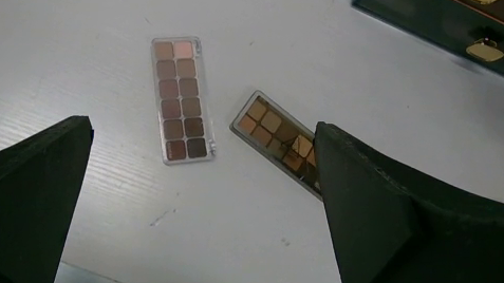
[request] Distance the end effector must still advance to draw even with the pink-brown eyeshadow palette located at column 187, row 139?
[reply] 0.136m
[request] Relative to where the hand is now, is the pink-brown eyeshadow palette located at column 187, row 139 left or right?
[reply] Left
